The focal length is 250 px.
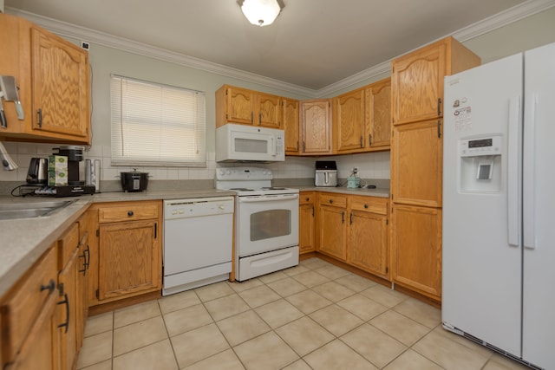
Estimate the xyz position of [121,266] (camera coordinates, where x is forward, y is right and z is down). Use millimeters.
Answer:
(2025, -1251, 655)

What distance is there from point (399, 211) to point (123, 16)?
2934 mm

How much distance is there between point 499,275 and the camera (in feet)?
4.88

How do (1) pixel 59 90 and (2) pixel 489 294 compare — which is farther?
(1) pixel 59 90

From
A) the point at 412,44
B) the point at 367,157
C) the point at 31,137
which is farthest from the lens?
the point at 367,157

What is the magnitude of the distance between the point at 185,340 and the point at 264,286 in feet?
3.10

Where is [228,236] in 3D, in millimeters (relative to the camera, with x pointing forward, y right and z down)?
(2535, -493, 515)

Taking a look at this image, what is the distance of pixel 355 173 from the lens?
3432 millimetres

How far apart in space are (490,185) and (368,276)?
1.49 m

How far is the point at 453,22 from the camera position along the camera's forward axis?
2238mm

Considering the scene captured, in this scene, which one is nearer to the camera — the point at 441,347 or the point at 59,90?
the point at 441,347

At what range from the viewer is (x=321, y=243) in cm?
318

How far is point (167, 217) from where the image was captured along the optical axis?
7.20 ft

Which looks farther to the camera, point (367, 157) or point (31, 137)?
point (367, 157)

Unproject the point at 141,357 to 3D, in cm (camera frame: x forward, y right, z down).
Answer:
(152, -82, 104)

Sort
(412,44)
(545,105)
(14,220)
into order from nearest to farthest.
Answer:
(14,220) → (545,105) → (412,44)

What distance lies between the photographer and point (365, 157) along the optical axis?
3334 mm

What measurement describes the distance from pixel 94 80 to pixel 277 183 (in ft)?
7.75

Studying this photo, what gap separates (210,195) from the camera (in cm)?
242

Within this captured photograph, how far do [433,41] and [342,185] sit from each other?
1925 mm

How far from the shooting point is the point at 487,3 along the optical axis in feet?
6.46

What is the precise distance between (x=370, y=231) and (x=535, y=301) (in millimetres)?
1295

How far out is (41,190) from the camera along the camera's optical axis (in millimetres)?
1878
